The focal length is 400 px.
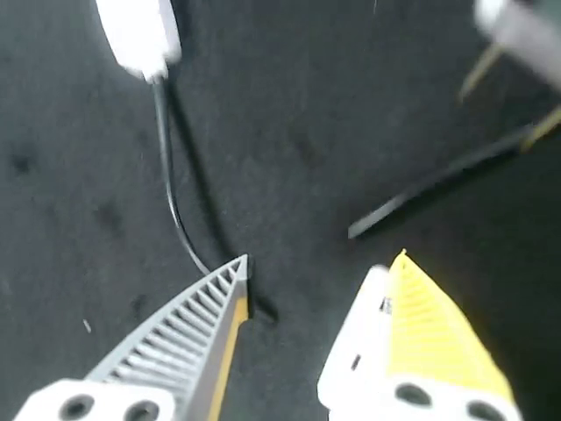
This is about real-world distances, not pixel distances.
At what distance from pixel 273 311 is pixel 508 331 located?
88 millimetres

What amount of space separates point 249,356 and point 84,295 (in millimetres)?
89

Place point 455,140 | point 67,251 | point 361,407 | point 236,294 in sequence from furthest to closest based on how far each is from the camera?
point 67,251, point 455,140, point 236,294, point 361,407

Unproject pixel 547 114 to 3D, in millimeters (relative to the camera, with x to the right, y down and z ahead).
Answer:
(103, -34, 148)

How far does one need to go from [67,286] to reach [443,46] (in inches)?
8.04

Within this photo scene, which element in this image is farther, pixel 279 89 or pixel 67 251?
pixel 67 251

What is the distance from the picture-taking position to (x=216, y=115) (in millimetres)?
188

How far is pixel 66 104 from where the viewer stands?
8.52 inches

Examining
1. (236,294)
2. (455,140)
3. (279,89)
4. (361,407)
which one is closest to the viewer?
(361,407)

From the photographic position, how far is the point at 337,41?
0.175 m

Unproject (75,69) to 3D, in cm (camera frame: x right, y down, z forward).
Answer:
(-10.6, -7.3, 21.7)

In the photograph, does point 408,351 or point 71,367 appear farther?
point 71,367

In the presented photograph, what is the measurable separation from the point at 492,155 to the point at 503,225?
27 mm

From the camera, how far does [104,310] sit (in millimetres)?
192

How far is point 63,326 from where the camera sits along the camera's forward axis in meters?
0.197

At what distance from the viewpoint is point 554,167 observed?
14.5cm

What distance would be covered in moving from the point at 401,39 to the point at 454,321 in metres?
0.122

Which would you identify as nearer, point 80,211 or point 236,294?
point 236,294

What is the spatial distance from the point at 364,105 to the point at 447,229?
0.060m

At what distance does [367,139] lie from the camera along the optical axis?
166mm

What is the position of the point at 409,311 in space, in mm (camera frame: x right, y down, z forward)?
(35, 27, 100)

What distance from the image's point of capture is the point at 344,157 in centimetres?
16.8

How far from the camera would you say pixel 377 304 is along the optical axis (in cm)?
13.2
